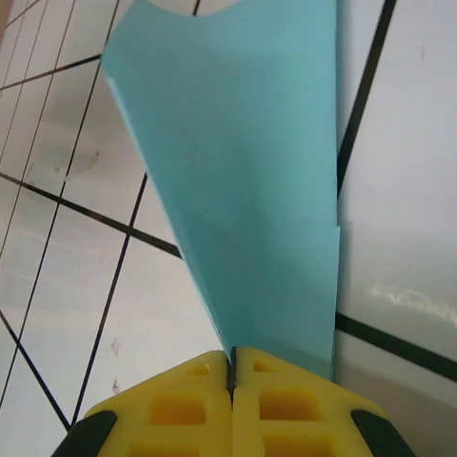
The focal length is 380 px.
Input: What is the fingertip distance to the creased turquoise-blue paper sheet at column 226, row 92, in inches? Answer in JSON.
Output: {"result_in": 3.5}
